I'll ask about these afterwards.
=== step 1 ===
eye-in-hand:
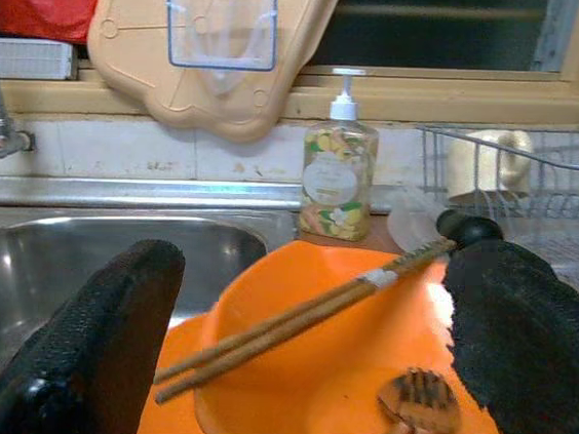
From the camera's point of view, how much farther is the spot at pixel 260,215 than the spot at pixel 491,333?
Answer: 0.417 m
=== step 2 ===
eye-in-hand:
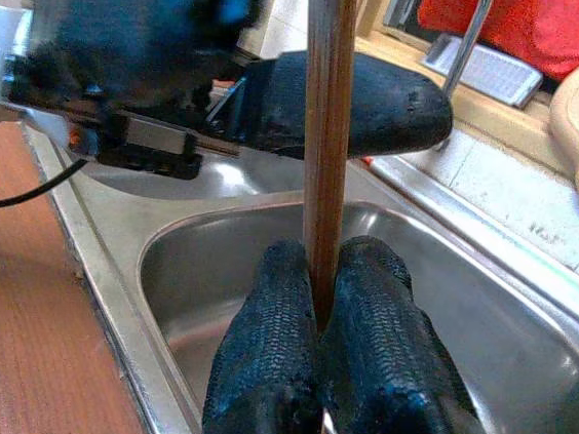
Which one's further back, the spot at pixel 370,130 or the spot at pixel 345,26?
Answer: the spot at pixel 370,130
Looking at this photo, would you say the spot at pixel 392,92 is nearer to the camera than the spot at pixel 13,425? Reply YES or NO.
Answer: YES
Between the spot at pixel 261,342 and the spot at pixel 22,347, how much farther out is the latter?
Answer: 0.166 m
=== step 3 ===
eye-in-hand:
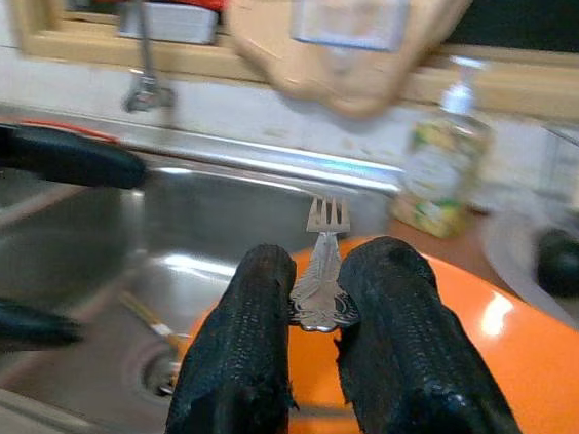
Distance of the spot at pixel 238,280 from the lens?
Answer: 0.082 m
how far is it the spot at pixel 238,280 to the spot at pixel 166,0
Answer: 0.661 m
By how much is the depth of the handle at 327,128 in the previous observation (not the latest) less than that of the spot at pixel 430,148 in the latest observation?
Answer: 0.344 m
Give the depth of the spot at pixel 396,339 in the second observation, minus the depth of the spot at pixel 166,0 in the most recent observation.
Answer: -0.558 m
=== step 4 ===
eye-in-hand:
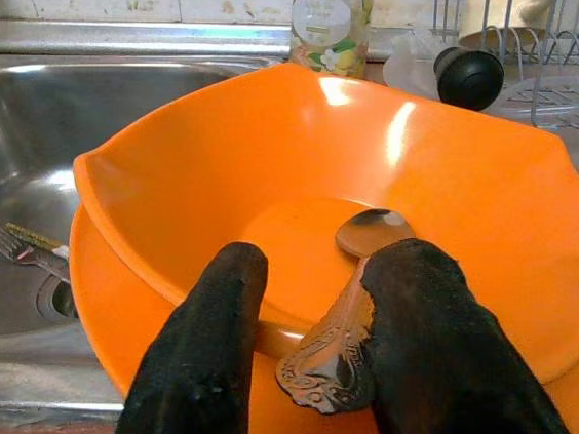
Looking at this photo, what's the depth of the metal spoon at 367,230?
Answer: 0.202 m
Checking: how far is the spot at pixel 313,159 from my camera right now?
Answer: 0.231 m
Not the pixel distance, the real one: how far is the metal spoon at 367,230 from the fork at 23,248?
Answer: 0.397 m
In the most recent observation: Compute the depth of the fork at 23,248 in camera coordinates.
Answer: 0.433 m
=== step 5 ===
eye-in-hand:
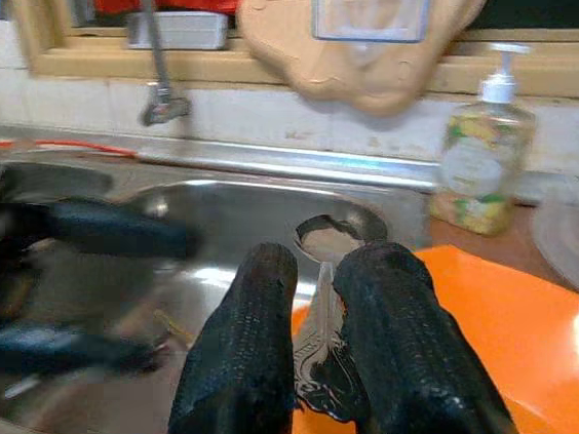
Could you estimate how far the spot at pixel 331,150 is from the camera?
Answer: 0.567 m
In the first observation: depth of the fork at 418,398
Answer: 0.209 m
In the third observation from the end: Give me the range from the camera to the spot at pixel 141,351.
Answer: 0.471 m
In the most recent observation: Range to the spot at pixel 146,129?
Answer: 0.647 m
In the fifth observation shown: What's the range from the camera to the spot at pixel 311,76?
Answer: 0.521 m
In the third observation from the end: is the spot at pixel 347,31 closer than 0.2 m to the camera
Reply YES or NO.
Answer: NO
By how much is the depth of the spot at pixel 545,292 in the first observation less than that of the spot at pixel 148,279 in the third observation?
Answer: 0.496 m
